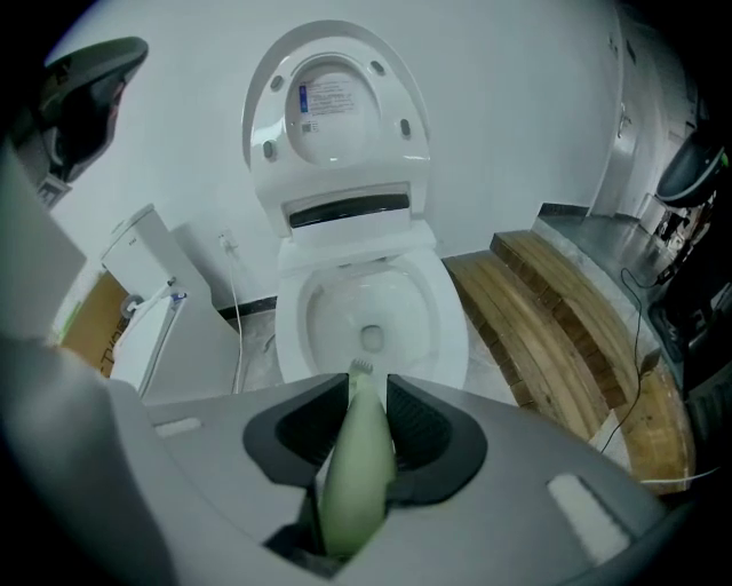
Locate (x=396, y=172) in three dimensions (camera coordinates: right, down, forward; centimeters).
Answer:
(6.0, -26.1, 33.8)

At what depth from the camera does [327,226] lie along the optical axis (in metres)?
0.386

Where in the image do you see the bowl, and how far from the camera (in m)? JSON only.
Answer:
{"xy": [333, 301], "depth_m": 0.500}

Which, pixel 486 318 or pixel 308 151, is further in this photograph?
pixel 486 318

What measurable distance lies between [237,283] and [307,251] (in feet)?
1.845

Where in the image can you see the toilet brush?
[357,465]

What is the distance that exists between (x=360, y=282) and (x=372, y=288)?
41 millimetres

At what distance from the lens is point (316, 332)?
0.420 metres

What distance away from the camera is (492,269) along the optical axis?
30.34 inches

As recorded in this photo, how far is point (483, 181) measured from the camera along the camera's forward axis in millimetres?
591

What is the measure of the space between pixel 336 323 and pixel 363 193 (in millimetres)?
358

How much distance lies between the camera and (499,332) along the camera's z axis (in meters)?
0.550

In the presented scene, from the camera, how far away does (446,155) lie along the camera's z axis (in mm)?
503

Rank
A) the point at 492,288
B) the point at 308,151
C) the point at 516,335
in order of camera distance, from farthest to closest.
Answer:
the point at 492,288, the point at 516,335, the point at 308,151

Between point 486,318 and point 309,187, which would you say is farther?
point 486,318

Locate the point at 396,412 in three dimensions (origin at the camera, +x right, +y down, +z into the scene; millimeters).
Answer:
(16, 74, 90)

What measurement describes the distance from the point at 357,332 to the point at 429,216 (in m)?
0.556

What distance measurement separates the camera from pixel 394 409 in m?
0.092

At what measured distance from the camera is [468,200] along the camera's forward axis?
0.652 meters
